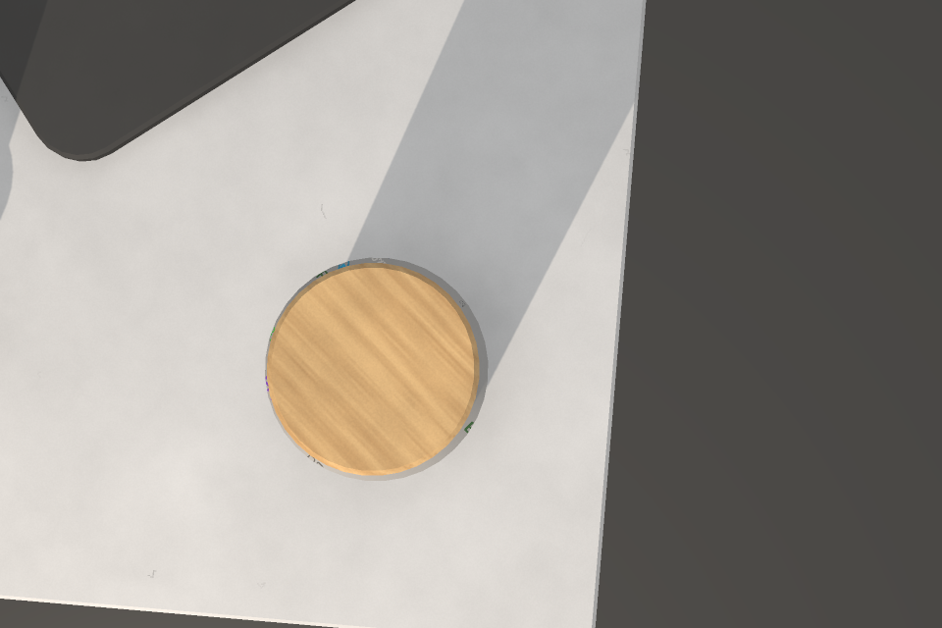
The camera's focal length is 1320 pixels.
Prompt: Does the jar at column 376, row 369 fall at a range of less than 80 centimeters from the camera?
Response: Yes

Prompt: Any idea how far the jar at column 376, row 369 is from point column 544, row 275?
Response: About 17.6 centimeters

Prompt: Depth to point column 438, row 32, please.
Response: About 66.3 centimeters

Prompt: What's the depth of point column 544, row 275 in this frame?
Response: About 65.7 centimeters

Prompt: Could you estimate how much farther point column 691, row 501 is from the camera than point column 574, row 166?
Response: About 69.1 centimeters

